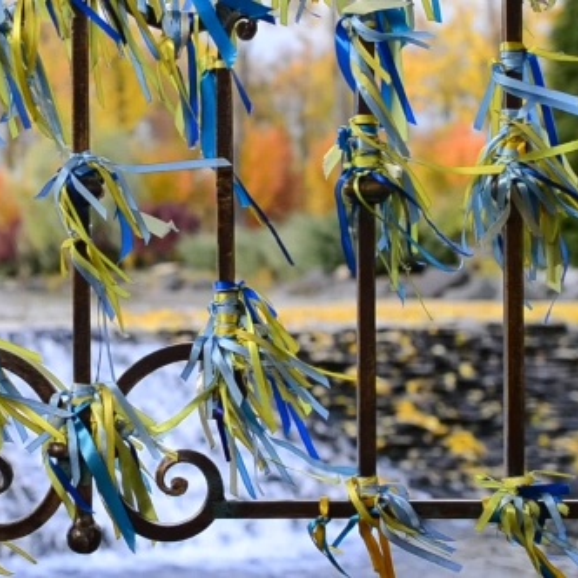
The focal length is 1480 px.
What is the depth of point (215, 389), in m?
1.219
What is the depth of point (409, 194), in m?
1.218
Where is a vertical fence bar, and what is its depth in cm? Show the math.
Location: (79, 293)
Edges: (79, 11), (84, 549)
Size in pixels = √((84 − 79)² + (549 − 11)²) = 538 px
Actual size ≈ 44.7 cm
Distance = focal length × actual size / size in pixels = 1480 × 44.7 / 538 = 123.0 cm
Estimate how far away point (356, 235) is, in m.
1.230
